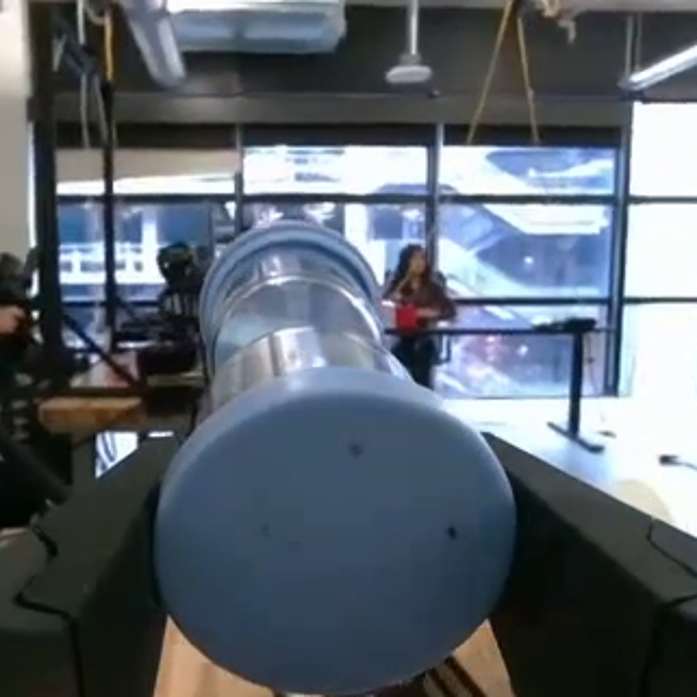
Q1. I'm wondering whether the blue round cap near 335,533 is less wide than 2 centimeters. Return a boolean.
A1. False

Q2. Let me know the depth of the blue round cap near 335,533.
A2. 8.3 centimeters

